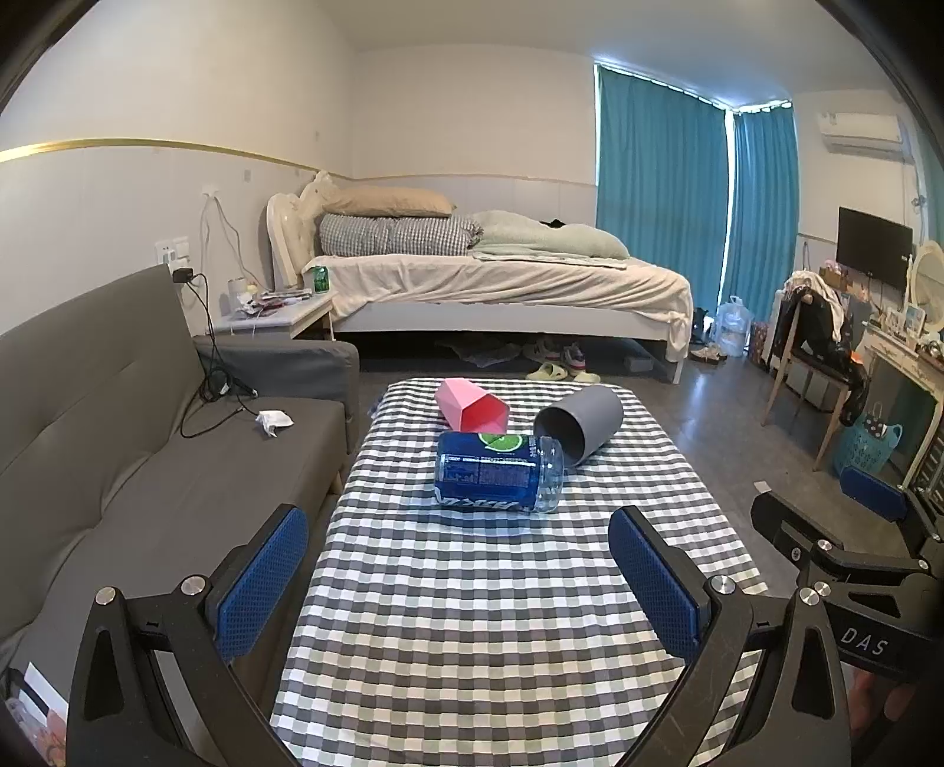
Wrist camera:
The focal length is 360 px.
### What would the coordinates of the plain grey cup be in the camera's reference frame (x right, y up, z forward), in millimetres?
(132, -15, 362)

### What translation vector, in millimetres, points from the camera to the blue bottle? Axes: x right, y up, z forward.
(40, -57, 298)

